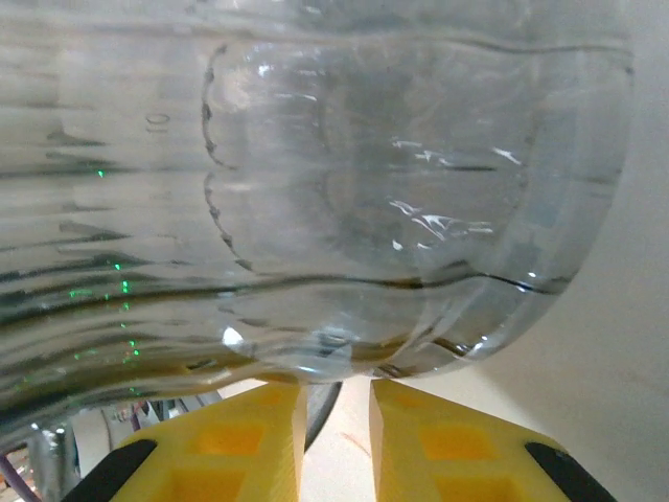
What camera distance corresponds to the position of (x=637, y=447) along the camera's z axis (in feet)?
0.248

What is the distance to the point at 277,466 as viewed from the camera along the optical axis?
0.059m

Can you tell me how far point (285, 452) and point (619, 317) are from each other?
0.207 feet

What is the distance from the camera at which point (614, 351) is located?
75mm

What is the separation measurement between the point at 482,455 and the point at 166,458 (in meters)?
0.048

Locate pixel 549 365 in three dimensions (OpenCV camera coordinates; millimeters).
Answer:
(45, 24, 85)

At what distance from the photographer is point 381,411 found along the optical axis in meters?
0.075

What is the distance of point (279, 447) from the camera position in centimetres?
6.3

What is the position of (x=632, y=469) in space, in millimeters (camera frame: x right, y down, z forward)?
(57, 41, 77)

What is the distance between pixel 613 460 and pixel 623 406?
0.041 feet

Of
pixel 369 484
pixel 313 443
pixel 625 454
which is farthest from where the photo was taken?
pixel 313 443

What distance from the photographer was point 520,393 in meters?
0.092

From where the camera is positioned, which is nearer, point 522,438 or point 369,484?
point 522,438

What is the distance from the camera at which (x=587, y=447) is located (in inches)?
3.26

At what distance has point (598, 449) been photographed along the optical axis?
8.1 centimetres

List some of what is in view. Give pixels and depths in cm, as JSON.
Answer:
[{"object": "grey handle", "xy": [329, 410], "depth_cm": 15.2}]

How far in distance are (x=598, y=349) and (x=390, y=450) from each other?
45 millimetres

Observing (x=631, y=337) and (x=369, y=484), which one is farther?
(x=369, y=484)
